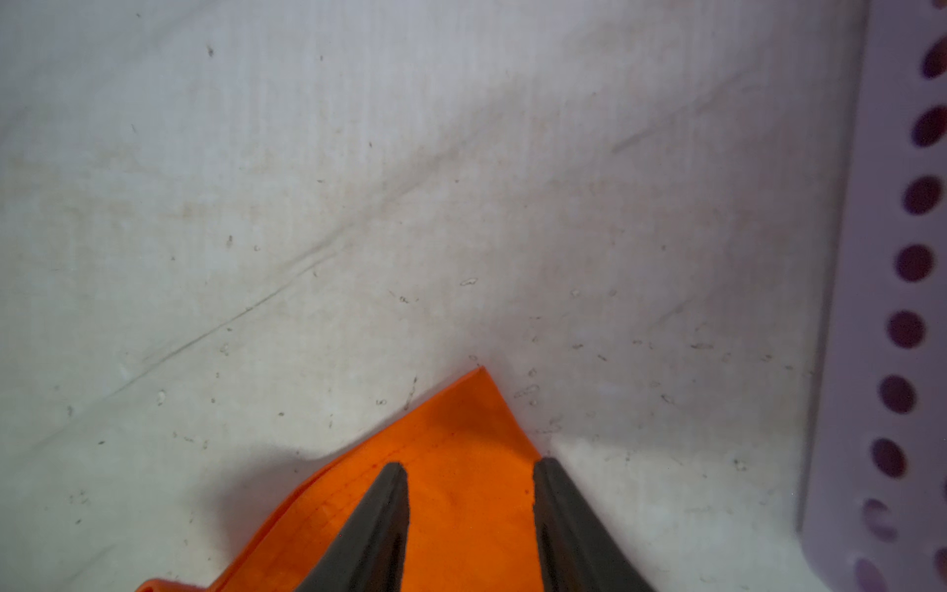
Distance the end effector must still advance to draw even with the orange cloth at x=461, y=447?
About 1.7 cm.
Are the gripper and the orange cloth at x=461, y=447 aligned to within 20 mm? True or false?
true
